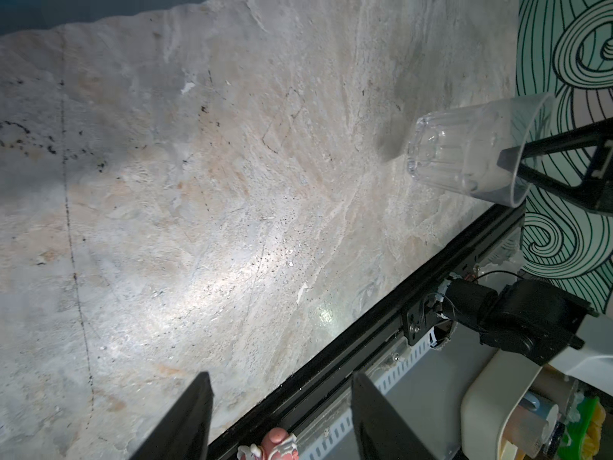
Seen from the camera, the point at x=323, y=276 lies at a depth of 29.5 centimeters.
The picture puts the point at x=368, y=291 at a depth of 34.6 centimeters.
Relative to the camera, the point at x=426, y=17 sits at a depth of 32.1 centimeters.
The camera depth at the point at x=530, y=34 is 49.7 centimeters.
